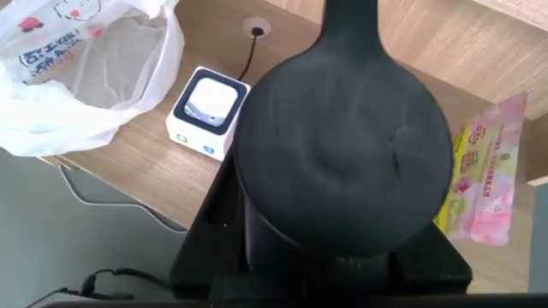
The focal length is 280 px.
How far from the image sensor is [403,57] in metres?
0.533

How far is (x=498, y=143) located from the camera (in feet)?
0.910

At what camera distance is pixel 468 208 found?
26.6 centimetres

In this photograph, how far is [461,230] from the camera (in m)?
0.263

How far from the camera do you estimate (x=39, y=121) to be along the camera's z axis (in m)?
0.335

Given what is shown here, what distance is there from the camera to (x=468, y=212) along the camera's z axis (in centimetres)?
26.4

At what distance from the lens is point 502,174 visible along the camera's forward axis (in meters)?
0.254

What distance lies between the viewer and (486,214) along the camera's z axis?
248mm

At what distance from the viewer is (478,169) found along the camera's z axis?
28.3 centimetres
